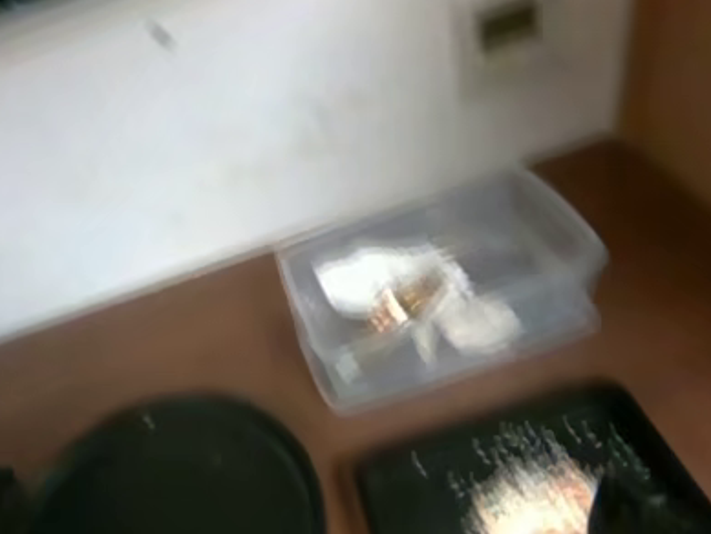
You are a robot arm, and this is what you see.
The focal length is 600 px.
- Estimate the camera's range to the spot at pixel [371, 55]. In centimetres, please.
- 74.1cm
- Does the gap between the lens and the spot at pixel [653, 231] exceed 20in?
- Yes
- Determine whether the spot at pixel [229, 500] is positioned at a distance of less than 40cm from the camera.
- No
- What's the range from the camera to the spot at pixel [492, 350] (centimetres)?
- 67.0cm
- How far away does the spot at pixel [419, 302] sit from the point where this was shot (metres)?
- 0.696m
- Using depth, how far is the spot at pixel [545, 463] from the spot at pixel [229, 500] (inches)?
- 12.4in
